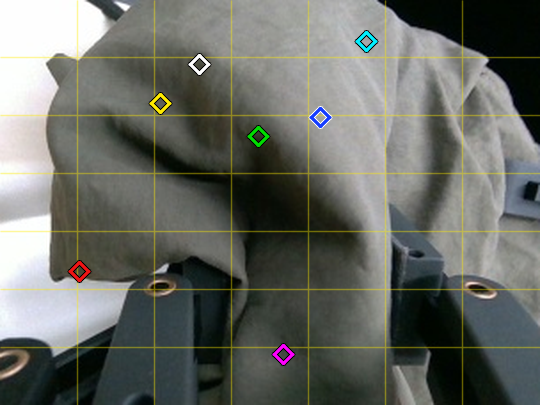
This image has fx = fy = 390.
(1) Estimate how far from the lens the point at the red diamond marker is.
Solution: ~82mm
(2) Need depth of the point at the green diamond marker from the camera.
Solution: ~75mm
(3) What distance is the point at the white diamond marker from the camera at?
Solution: ~76mm
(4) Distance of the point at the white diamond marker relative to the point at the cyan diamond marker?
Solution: ~57mm
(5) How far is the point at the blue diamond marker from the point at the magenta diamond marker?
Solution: ~47mm
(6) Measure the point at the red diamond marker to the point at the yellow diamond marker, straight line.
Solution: ~40mm
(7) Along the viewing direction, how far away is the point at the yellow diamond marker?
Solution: ~80mm
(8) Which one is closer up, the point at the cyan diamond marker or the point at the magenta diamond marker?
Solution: the point at the magenta diamond marker
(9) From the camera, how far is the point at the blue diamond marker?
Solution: ~75mm
